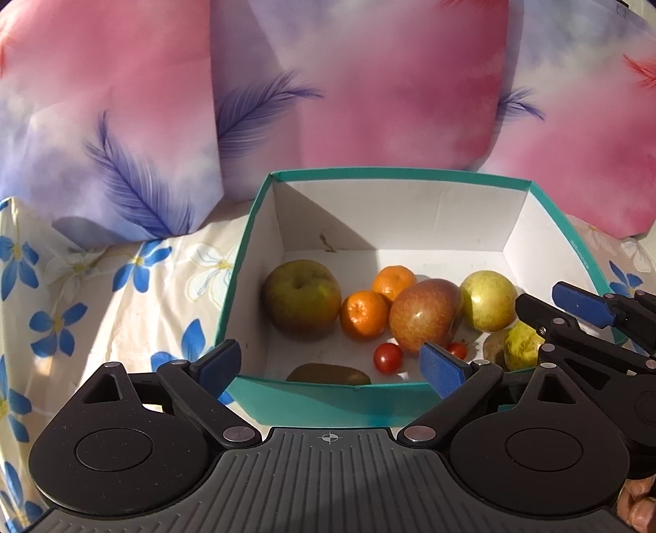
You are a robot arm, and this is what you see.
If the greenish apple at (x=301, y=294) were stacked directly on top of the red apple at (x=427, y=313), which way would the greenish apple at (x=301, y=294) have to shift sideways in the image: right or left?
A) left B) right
B) right
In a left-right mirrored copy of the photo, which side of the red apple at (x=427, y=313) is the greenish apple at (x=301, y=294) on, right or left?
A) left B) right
B) right
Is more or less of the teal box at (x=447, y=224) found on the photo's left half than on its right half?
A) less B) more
A) less
